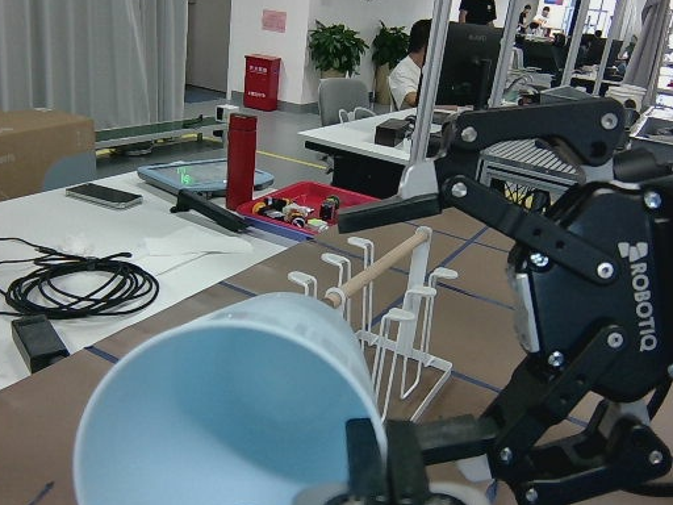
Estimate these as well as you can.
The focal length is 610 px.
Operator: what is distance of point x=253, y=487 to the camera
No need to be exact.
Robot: It's about 0.19 m away.
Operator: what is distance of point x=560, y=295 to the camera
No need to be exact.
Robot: It's about 0.21 m away.
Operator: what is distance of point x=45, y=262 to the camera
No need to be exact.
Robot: It's about 1.07 m away.
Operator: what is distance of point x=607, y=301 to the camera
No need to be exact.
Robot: It's about 0.21 m away.
